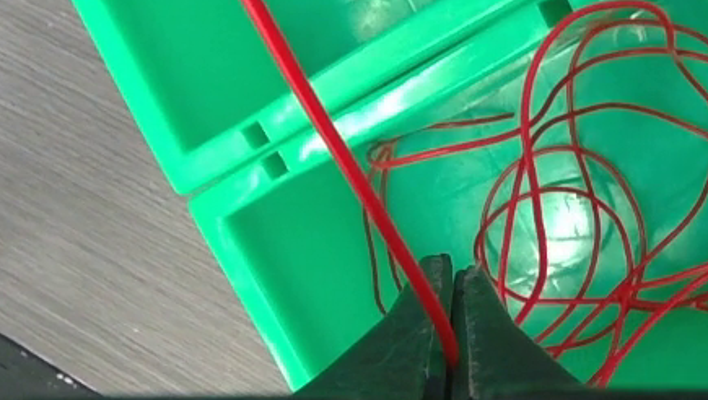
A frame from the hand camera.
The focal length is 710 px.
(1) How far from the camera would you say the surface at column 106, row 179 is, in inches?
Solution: ~13.3 in
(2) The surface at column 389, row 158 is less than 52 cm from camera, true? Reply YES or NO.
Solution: YES
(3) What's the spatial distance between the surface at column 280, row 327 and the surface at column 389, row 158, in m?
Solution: ~0.078 m
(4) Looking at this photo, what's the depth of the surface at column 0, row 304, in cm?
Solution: ~38.9 cm
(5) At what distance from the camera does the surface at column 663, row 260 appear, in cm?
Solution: ~22.9 cm
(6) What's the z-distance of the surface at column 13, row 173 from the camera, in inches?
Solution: ~14.2 in
